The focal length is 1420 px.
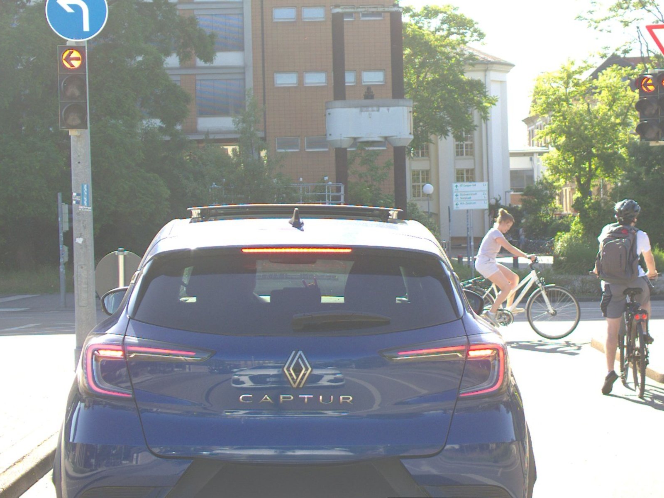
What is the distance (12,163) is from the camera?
51.0 metres

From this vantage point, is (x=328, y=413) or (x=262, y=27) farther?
(x=262, y=27)

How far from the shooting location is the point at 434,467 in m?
4.88

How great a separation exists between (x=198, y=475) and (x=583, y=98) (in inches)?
2985

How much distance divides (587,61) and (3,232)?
33.0 m

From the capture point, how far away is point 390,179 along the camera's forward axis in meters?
66.4

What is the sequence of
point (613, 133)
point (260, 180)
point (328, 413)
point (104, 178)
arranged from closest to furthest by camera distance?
point (328, 413)
point (260, 180)
point (104, 178)
point (613, 133)

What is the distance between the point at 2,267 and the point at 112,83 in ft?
30.1

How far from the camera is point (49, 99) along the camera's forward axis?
53220 millimetres

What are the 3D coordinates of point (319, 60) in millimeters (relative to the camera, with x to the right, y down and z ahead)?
(-717, -10464, 79427)

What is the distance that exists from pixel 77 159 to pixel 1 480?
147 ft

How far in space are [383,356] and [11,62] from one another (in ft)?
156

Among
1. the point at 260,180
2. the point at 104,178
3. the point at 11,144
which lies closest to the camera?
the point at 260,180

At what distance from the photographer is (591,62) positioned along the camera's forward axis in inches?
2822

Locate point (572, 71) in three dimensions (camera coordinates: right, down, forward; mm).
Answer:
(13384, -9780, 78777)

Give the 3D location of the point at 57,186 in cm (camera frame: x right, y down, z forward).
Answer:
(-985, -224, 5113)

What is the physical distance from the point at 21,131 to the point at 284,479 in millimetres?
49395

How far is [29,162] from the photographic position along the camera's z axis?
167ft

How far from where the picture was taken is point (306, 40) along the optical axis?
79.5 m

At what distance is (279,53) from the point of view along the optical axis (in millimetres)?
79390

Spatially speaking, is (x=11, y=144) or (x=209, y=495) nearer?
(x=209, y=495)

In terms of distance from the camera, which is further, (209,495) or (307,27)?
(307,27)

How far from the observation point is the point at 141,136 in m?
53.1
